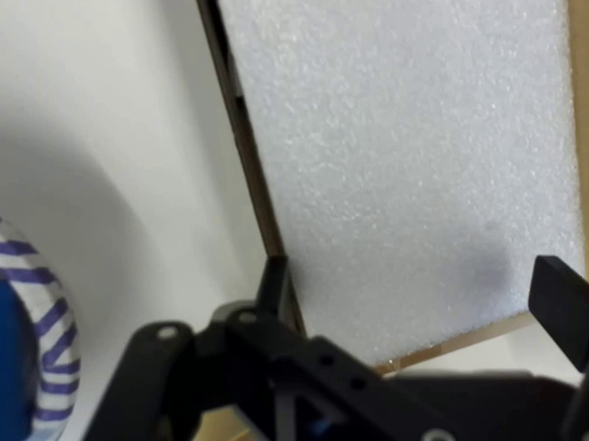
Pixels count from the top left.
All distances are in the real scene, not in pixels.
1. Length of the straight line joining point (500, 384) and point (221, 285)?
14.5 cm
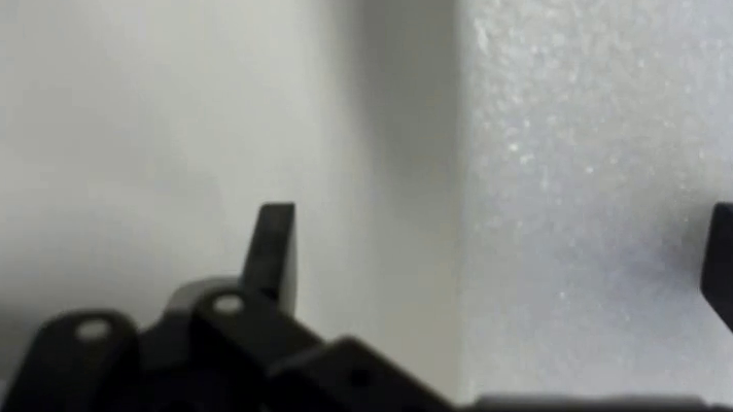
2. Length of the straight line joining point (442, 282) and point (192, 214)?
7.1 cm
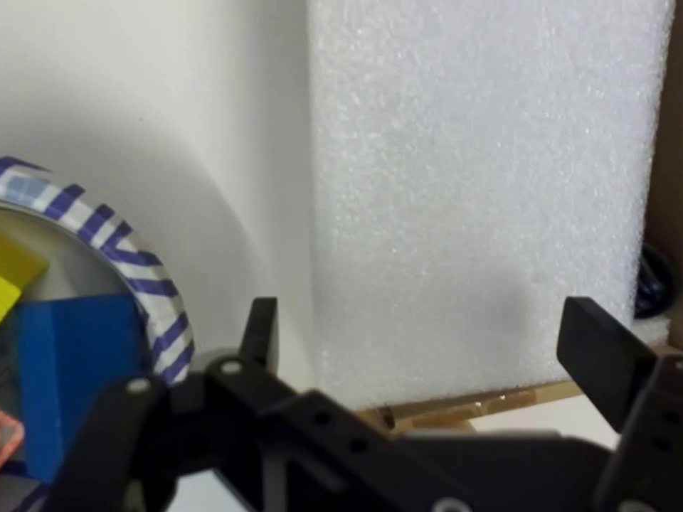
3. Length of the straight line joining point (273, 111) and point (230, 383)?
12.4 cm
